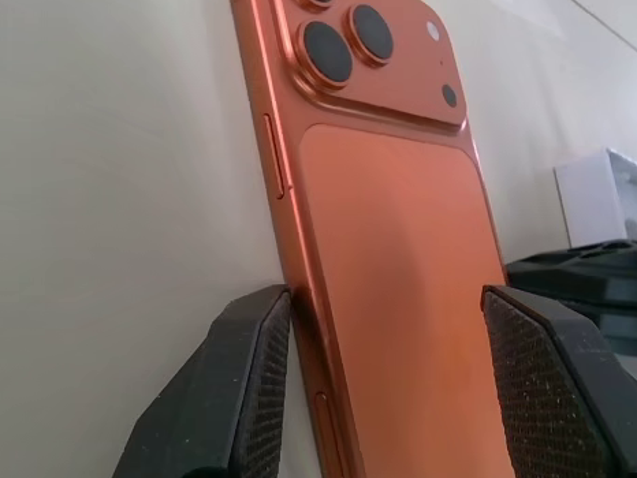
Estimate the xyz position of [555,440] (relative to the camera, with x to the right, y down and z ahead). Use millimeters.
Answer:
(31, 26, 68)

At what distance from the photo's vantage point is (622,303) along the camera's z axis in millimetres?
148

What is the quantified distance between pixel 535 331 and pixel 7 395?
0.075 meters

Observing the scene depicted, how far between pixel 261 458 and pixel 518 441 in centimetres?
4.6

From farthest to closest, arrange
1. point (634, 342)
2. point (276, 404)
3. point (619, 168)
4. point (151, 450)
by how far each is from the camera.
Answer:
point (619, 168)
point (634, 342)
point (276, 404)
point (151, 450)

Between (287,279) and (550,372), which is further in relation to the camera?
(287,279)

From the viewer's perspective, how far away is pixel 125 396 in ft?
0.267

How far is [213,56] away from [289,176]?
29 millimetres

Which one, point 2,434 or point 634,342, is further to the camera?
point 634,342

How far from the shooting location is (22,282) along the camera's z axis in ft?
0.258

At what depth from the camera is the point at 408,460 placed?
0.105 meters

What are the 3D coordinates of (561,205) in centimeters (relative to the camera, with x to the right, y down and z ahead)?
(10.2, -1.4, 22.5)

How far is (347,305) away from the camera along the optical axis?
0.105 meters

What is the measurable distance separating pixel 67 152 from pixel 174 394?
4.3 centimetres

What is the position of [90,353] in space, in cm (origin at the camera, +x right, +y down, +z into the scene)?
(-3.4, 1.7, 8.1)

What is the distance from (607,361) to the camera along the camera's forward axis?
2.66 inches

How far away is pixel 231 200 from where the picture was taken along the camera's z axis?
10.4 cm

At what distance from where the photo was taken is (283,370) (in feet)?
0.324

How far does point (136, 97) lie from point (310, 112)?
3.4cm

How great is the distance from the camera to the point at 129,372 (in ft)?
0.272

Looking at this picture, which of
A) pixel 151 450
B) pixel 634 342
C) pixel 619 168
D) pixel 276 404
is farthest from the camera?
pixel 619 168

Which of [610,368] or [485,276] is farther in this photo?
[485,276]

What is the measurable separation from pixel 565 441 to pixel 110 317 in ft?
0.220
